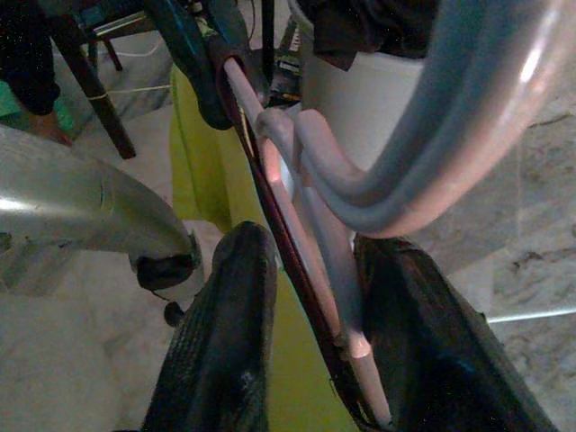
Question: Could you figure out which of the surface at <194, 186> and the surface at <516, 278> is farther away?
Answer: surface at <516, 278>

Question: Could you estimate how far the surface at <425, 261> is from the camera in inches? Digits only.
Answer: 2.8

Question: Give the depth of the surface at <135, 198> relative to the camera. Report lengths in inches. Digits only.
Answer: 16.8

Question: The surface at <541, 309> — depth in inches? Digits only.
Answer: 31.7

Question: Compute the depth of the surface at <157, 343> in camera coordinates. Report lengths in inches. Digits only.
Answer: 33.6

